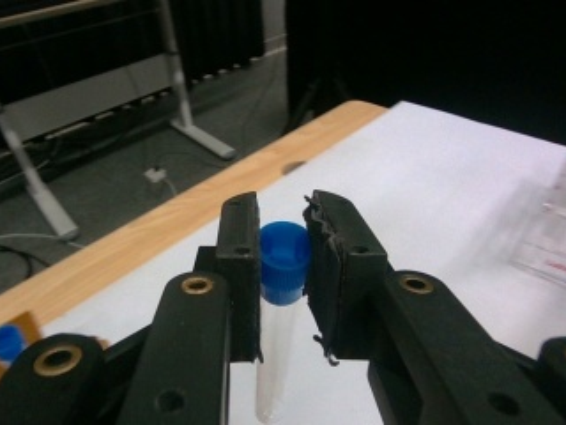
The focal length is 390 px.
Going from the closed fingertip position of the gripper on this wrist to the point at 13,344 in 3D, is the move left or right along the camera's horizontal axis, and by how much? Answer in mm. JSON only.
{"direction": "left", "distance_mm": 141}

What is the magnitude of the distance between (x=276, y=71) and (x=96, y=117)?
116.1 centimetres

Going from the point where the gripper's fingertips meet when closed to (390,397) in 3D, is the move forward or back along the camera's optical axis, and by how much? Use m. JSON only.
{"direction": "back", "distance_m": 0.043}

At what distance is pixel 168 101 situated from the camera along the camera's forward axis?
221.2cm

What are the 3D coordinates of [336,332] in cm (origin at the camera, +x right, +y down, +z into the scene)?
(1.1, 2.5, 8.1)

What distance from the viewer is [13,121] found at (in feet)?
4.490

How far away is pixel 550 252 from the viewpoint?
362 mm

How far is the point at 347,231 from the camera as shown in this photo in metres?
0.084

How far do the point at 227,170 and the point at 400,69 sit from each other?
90.8 cm

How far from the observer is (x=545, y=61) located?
89.9 centimetres

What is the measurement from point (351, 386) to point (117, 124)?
2048mm

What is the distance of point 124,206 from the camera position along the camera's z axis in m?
1.468

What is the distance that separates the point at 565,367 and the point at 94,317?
36.7 cm

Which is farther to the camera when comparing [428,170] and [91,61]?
[91,61]

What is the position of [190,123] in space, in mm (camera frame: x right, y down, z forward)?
(-456, -437, 1848)

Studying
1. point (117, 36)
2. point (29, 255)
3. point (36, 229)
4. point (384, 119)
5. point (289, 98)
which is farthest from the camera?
point (117, 36)

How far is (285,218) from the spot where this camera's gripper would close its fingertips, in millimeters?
333

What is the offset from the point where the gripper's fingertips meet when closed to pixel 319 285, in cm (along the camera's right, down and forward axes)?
(0.9, 0.9, -2.4)

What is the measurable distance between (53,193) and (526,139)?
163.6 centimetres

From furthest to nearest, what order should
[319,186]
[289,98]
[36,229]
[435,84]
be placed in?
[289,98]
[36,229]
[435,84]
[319,186]

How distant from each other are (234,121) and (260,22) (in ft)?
2.980

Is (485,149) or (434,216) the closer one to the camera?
(434,216)

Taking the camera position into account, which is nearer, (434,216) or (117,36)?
(434,216)

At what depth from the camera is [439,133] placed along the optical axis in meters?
0.584

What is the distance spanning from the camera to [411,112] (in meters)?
0.641

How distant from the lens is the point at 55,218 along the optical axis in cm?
137.5

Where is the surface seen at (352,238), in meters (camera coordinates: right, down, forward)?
(0.014, 0.005, 0.082)
